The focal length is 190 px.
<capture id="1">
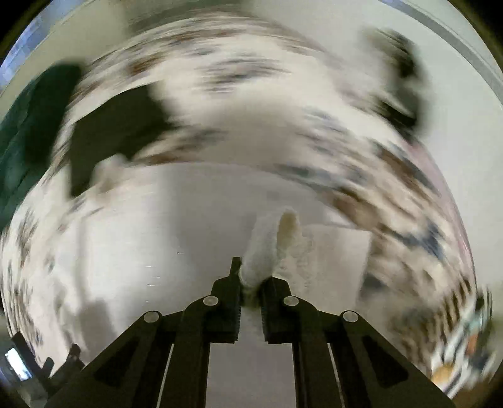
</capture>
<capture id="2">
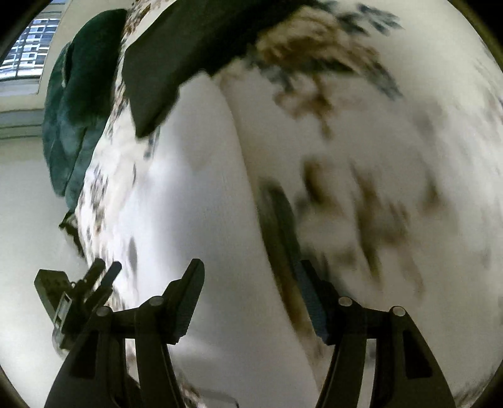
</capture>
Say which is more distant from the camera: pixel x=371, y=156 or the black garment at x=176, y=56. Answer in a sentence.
When pixel x=371, y=156 and the black garment at x=176, y=56 are compared by camera distance, the farther is the black garment at x=176, y=56.
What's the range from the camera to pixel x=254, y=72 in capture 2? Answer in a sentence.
In camera coordinates, pixel x=254, y=72 in capture 2 has a depth of 0.183 metres.
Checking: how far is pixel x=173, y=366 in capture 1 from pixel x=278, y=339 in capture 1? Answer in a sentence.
distance from pixel x=173, y=366 in capture 1 to pixel x=278, y=339 in capture 1 is roughly 0.038 metres
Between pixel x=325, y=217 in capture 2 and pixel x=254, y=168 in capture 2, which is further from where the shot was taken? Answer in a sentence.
Of the pair pixel x=254, y=168 in capture 2 and pixel x=325, y=217 in capture 2, the one farther out is pixel x=254, y=168 in capture 2.
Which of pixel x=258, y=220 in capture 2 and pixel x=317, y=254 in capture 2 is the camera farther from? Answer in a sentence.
From the camera's viewpoint, the farther of pixel x=258, y=220 in capture 2 and pixel x=317, y=254 in capture 2 is pixel x=258, y=220 in capture 2.
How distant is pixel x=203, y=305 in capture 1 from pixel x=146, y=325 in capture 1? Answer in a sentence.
distance from pixel x=146, y=325 in capture 1 to pixel x=203, y=305 in capture 1 is roughly 0.024 metres
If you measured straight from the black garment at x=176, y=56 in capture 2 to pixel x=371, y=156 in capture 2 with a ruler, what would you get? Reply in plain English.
Straight-line distance, the black garment at x=176, y=56 in capture 2 to pixel x=371, y=156 in capture 2: 0.275 metres.
